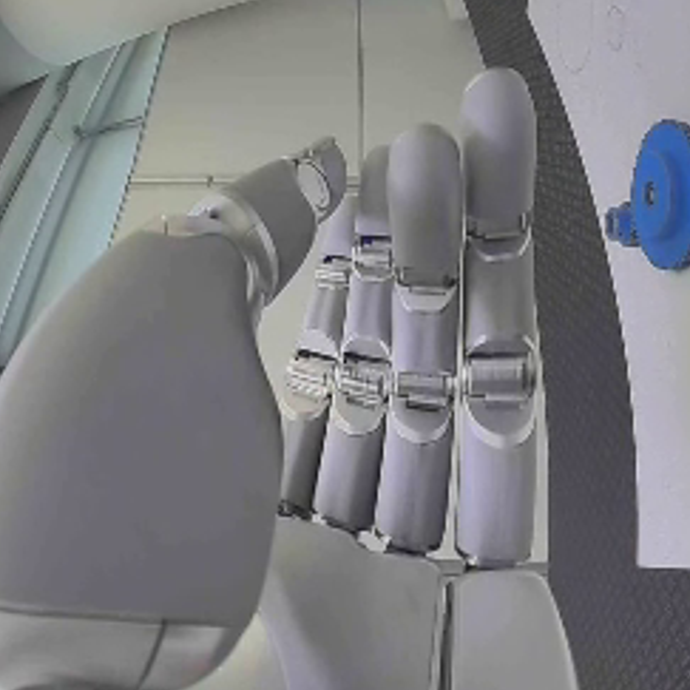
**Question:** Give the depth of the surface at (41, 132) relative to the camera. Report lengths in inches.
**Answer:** around 55.3 inches

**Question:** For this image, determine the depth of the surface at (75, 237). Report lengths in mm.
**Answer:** around 1448 millimetres

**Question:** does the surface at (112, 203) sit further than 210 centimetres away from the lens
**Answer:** no

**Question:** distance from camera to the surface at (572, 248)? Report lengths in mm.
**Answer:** around 317 millimetres

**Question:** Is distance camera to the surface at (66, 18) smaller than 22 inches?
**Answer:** no

